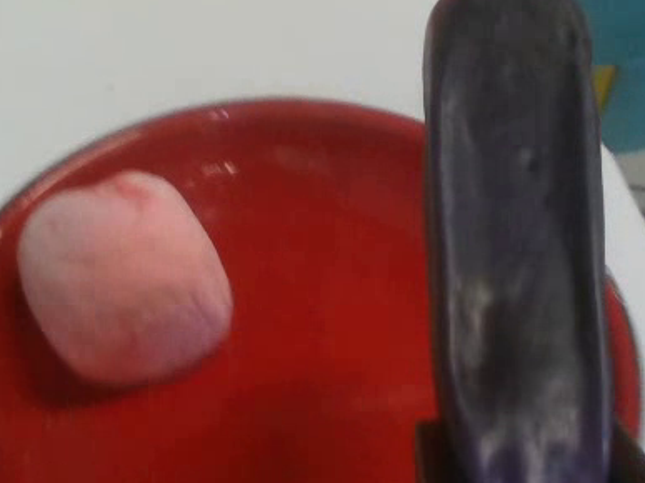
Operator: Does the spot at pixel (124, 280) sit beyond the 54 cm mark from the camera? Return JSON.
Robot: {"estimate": false}
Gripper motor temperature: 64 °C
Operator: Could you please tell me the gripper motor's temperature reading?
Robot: 64 °C
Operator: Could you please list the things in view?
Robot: A pale pink rounded object, a red round dish, a dark gripper finger, a white surface, and something blue and yellow at the upper right are in view.
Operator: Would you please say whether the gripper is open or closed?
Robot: I can't tell; only one finger is clearly visible
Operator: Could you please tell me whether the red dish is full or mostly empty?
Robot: Mostly empty
